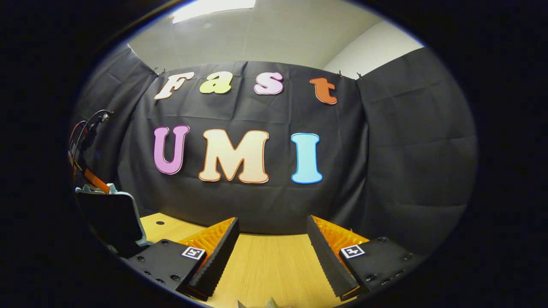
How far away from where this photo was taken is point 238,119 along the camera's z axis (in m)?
0.698

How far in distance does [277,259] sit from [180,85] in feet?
4.317

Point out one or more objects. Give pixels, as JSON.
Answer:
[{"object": "lifted lid", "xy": [113, 220]}]

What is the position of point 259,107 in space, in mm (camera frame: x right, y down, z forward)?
(-80, -327, 730)

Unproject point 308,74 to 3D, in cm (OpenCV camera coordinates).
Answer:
(26.4, -70.8, 82.1)

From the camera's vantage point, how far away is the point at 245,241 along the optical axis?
527 mm

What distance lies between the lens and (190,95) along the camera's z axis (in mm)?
691

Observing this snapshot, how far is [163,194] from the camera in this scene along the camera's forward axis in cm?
53.7

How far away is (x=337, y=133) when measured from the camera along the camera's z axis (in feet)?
2.462

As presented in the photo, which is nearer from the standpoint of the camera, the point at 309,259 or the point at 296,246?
the point at 309,259

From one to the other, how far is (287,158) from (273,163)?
7.6 cm

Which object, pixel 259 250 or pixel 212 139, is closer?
pixel 259 250

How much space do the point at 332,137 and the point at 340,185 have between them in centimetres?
32.0

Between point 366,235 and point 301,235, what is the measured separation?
0.488 meters

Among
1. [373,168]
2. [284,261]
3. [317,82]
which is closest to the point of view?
[284,261]

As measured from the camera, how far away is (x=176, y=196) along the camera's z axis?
0.568m

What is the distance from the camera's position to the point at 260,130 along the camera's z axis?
0.699 m

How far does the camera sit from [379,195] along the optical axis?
627mm
